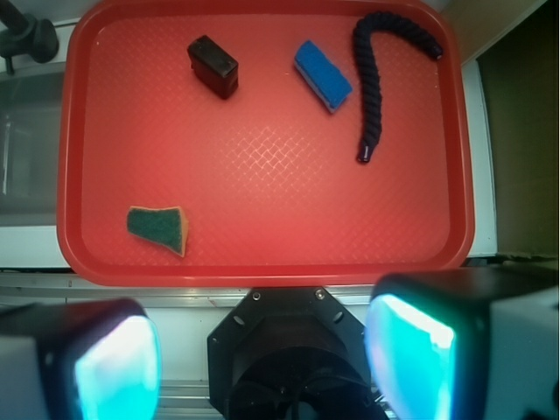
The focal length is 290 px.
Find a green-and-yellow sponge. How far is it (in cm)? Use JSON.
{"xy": [158, 227], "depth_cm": 26.7}
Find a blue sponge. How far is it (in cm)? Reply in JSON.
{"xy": [321, 75], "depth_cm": 28.3}
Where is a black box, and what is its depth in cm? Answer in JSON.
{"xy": [212, 65], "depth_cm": 25.1}
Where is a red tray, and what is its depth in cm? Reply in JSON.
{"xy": [262, 174], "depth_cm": 28.7}
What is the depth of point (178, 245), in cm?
26.7
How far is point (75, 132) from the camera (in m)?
0.276
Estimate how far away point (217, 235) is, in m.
0.282
